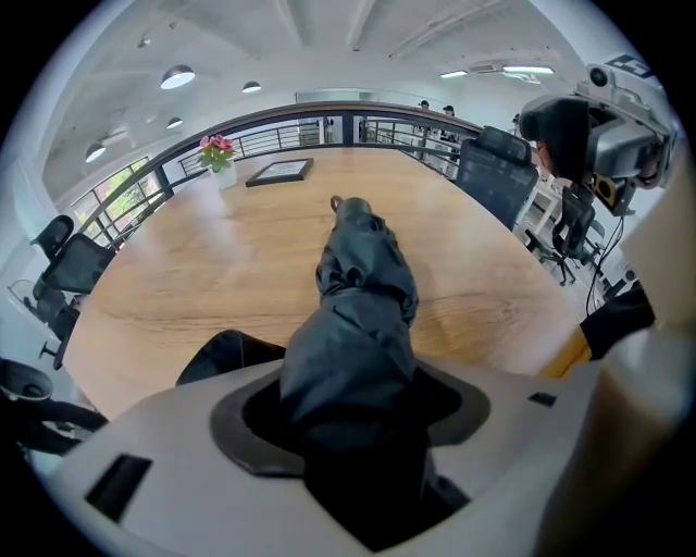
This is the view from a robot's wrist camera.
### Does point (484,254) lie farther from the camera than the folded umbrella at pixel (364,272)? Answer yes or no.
Yes.

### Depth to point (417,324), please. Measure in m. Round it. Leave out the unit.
0.13

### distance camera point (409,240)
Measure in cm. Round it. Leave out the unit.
20

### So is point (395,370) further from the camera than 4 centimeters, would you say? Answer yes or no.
Yes.

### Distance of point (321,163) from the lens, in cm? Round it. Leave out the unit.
46

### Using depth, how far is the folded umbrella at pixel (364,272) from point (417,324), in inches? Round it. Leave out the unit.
3

